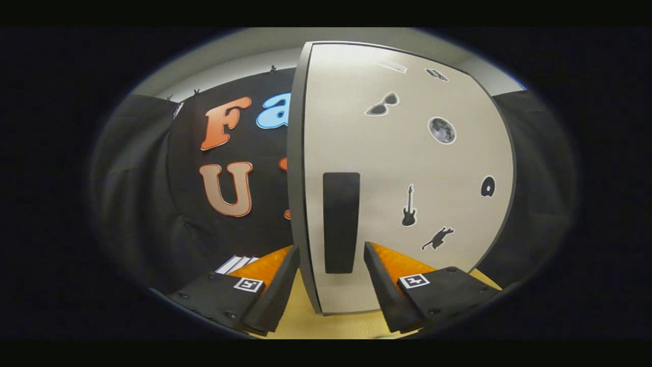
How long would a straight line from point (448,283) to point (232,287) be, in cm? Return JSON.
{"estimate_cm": 12.3}
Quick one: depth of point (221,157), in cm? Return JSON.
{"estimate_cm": 64.0}
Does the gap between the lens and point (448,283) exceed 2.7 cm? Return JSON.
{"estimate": true}
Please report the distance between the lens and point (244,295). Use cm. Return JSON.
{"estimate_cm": 6.1}
